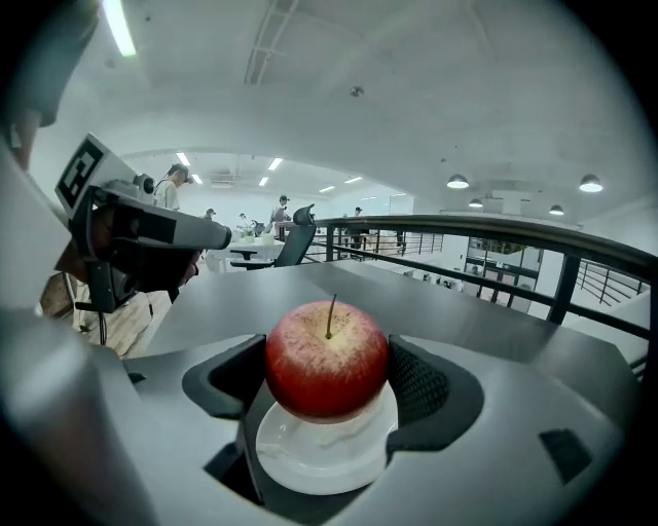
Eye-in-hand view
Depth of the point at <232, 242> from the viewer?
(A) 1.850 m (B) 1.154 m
A
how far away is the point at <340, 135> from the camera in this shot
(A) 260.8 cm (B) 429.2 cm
A
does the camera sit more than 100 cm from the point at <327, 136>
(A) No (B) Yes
B
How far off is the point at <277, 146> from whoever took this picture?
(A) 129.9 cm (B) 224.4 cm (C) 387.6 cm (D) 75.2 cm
B
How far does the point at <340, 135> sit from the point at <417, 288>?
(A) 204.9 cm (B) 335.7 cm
B
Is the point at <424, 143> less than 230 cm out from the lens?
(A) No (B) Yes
A
